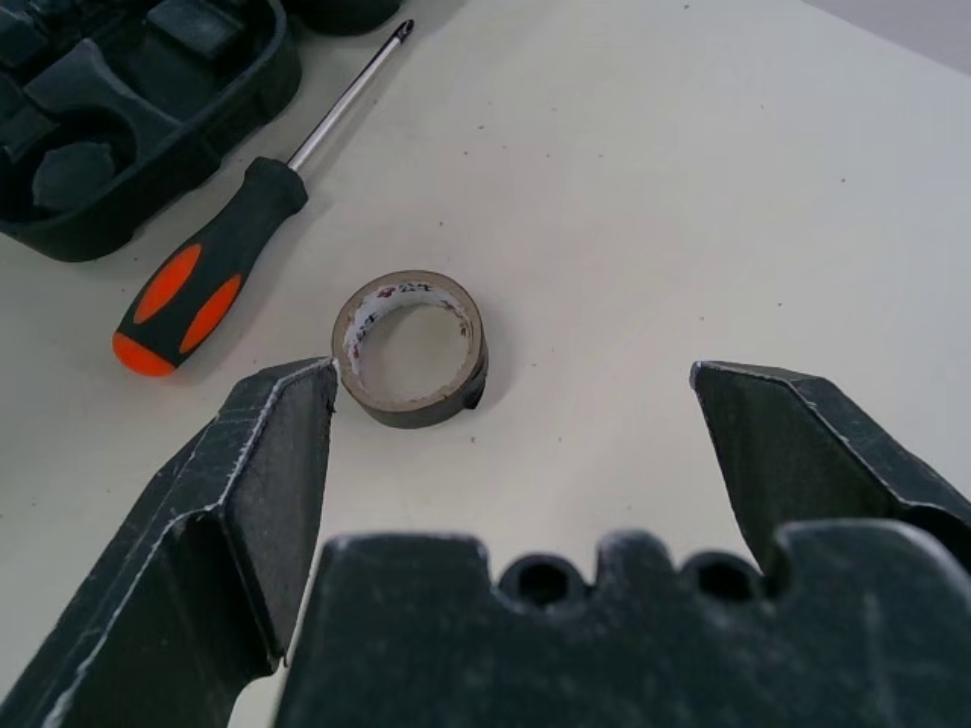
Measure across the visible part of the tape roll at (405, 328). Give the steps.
True size ~ 5.4 cm
Opposite edges: (388, 274), (435, 423)
Size in the image = sqrt((435 - 388)**2 + (423 - 274)**2) = 156 px
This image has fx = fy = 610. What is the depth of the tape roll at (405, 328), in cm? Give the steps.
Distance from the camera = focal length * true size / size in the image = 610 * 5.4 / 156 = 21.1 cm
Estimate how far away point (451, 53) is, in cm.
27.5
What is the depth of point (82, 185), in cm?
23.7
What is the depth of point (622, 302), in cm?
22.3
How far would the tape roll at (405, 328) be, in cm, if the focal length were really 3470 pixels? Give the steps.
Distance from the camera = focal length * true size / size in the image = 3470 * 5.4 / 156 = 120.1 cm
